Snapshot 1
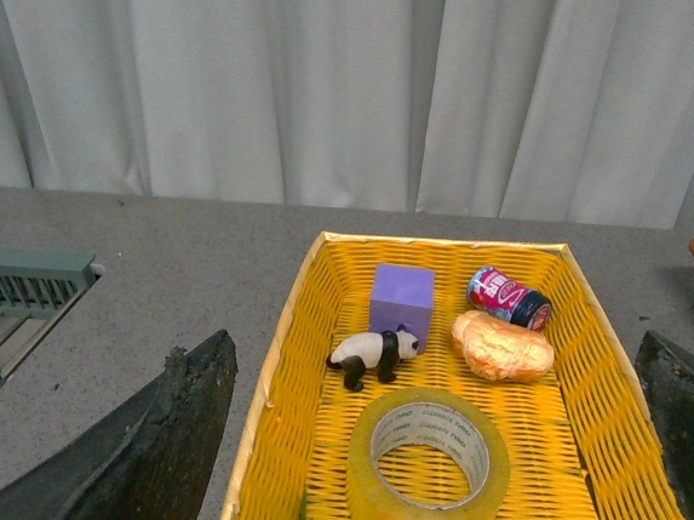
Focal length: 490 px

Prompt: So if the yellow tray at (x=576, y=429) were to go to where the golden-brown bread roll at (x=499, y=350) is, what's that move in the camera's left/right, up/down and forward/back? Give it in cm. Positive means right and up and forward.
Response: [-6.4, +6.5, +1.4]

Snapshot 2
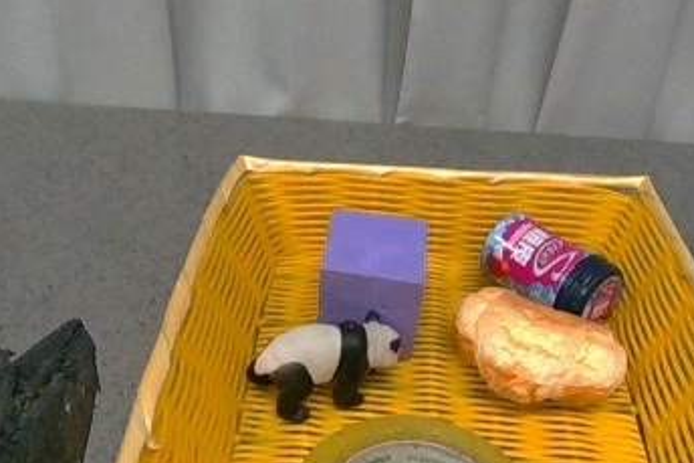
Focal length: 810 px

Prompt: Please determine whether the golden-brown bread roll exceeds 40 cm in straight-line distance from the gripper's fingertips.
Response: nope

